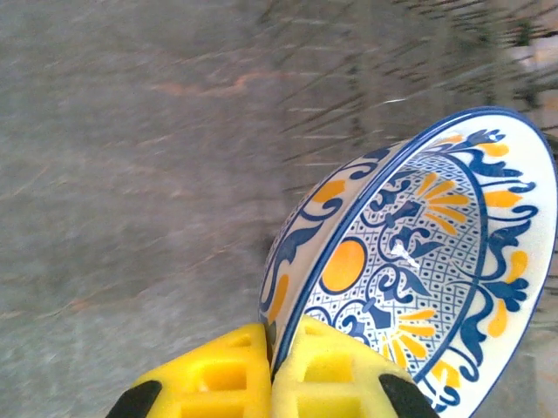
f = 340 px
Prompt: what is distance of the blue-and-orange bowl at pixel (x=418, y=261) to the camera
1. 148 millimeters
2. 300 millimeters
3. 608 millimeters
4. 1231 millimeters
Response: 1

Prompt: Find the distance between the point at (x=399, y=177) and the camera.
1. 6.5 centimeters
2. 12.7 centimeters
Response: 2

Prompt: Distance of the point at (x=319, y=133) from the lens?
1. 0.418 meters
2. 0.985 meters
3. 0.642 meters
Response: 1

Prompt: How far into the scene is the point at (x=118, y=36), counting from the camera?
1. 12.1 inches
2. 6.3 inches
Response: 1

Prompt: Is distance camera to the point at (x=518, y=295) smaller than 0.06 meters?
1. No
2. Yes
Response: 1

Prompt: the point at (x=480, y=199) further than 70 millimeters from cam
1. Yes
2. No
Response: 1

